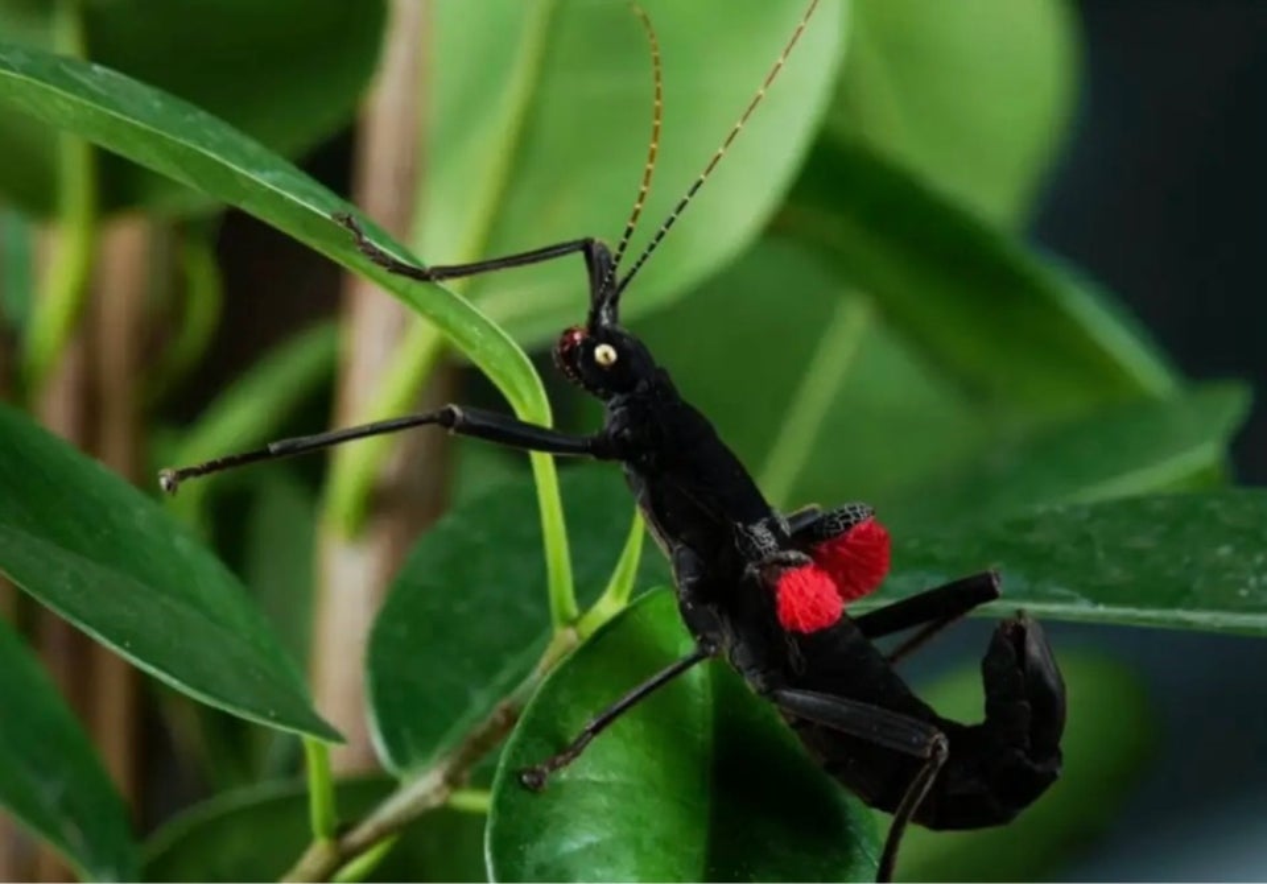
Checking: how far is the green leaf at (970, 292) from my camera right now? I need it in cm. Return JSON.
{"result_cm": 18.3}
